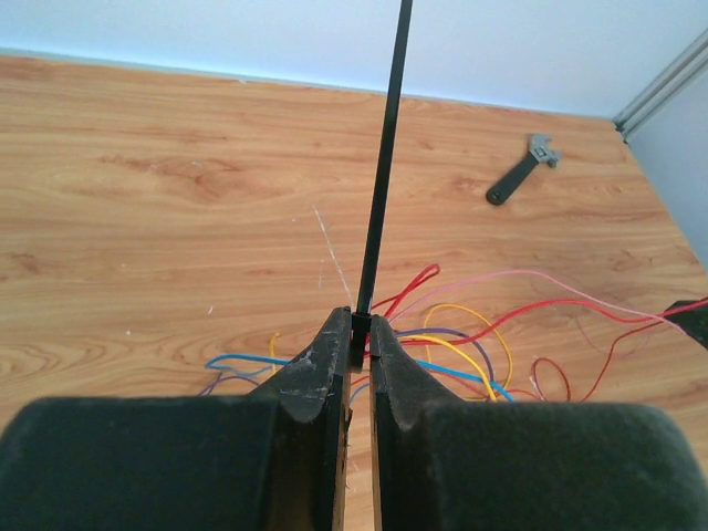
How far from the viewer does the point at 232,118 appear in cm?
48.0

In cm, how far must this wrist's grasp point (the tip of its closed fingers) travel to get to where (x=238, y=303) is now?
25.3

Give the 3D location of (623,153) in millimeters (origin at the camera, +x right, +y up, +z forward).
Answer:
(435, 193, 709)

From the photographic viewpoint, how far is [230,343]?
14.17 inches

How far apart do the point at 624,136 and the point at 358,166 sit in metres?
0.579

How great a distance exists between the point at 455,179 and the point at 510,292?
160 millimetres

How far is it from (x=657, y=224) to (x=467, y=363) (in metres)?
0.436

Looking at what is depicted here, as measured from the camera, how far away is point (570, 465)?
0.103 ft

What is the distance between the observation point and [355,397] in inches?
14.58

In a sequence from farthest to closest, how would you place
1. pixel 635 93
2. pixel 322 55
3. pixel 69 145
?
pixel 635 93 > pixel 322 55 > pixel 69 145

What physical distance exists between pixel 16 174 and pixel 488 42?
1.853ft

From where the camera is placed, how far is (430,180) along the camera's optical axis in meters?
0.530

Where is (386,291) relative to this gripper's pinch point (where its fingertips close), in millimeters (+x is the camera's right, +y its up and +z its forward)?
(26, -3, 283)

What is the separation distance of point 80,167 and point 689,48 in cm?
86.2

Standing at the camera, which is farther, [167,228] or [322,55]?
[322,55]

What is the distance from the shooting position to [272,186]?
1.482 ft

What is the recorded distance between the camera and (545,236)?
0.547 meters

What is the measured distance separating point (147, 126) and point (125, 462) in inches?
19.01

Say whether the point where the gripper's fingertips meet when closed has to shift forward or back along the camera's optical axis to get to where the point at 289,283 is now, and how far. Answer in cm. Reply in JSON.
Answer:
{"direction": "forward", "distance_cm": 25.4}

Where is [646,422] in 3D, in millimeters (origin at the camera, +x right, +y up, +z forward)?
(22, -12, 34)

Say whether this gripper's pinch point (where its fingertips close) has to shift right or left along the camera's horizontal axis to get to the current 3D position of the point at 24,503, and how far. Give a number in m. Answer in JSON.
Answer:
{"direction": "left", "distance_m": 0.023}

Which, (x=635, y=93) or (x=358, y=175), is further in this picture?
(x=635, y=93)

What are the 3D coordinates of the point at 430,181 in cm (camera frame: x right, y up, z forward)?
(8.6, 10.7, 53.0)

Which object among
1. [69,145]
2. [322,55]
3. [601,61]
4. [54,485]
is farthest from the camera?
[601,61]

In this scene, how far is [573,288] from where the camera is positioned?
1.698 feet

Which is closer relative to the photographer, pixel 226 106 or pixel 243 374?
pixel 243 374

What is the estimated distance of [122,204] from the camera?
0.390 m
